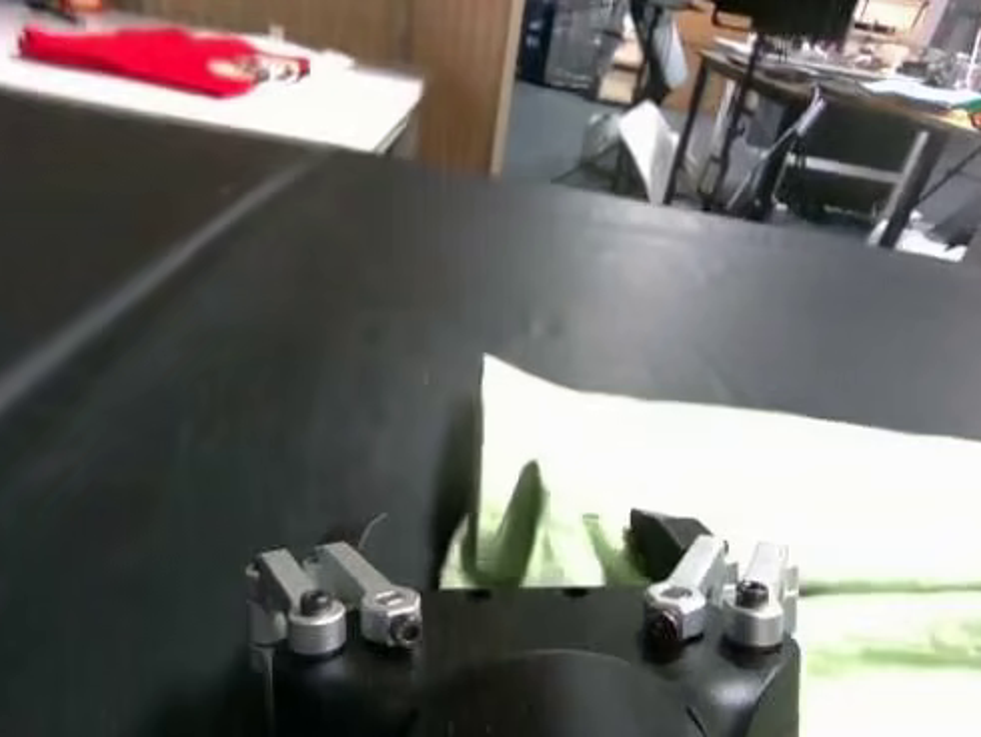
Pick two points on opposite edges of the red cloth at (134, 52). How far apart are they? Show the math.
Actual size ≈ 22.9 cm
Edge pixels: (22, 34), (237, 69)
Apparent size = sqrt((237 - 22)^2 + (69 - 34)^2) = 218 px
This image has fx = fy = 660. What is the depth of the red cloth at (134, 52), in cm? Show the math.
Depth = focal length * actual size / apparent size = 660 * 22.9 / 218 = 69.3 cm
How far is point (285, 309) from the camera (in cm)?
34.8
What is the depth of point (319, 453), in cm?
25.8
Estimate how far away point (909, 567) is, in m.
0.230
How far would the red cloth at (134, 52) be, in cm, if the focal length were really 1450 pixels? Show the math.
Depth = focal length * actual size / apparent size = 1450 * 22.9 / 218 = 152.3 cm
